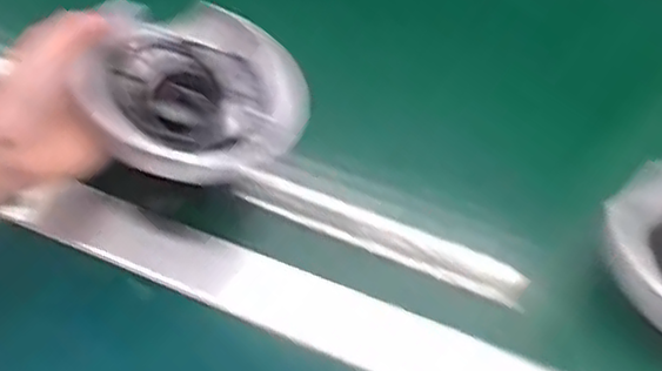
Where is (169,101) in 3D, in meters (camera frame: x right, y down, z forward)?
(-0.092, -0.047, 0.444)

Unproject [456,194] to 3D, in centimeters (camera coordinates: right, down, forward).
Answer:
(16.2, 0.8, 113.7)

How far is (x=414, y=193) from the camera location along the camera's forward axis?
1.171 metres

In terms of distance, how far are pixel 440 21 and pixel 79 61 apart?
736 millimetres

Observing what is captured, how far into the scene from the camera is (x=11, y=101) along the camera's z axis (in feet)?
1.163

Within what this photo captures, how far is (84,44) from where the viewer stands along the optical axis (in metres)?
0.396

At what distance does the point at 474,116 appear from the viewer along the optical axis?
1.106 m

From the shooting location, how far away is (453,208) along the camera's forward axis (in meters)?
1.147

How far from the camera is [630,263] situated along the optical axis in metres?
0.463

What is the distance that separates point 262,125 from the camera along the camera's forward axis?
41.7 centimetres

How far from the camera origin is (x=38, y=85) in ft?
1.202

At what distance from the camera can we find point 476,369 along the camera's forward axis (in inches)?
18.29

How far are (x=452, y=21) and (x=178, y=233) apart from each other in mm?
687

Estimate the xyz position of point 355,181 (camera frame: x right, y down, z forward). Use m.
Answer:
(0.030, -0.008, 1.168)

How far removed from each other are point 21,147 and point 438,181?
847mm

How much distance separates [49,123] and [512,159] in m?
0.795
